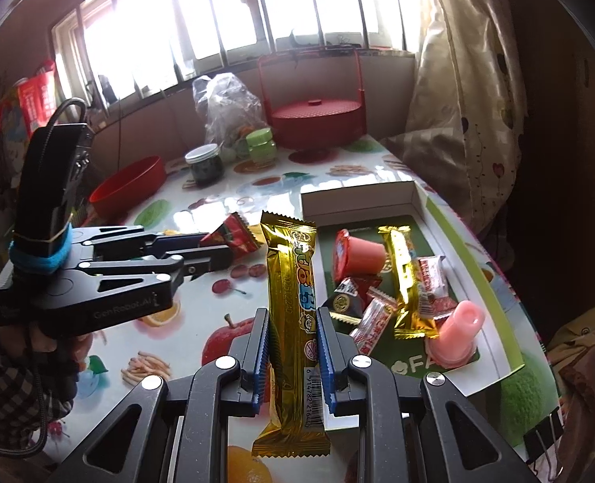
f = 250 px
Measure the point at (x=149, y=197) to the point at (x=124, y=379), straight line. (Unit: centimeters) Round it. Leave out the unit.
40
Of the point at (x=212, y=260) and the point at (x=273, y=331), which lies nearer to the camera?
point at (x=273, y=331)
Estimate the camera's range to the point at (x=89, y=322). (Unit: centimeters) Round it. Leave out the unit.
8
How far is the point at (x=212, y=260) away from the point at (x=433, y=289) in centimeters? Round it. Leave out the unit.
17
Give me the direct distance from the point at (x=134, y=275) to the point at (x=89, y=322). (Unit: centimeters) Round it. Leave out the unit.
4
From where the camera is, is the point at (x=433, y=289) the more distant one compared to the point at (x=134, y=275)? Write 1 for yes and 0 for no.
1
Give me the range from the camera to the point at (x=124, y=379). (Unit: centimeters) Round it. Leave out the unit.
17
What depth does the camera see the point at (x=149, y=197) at in centimeters? Round it. Leave out the unit.
46
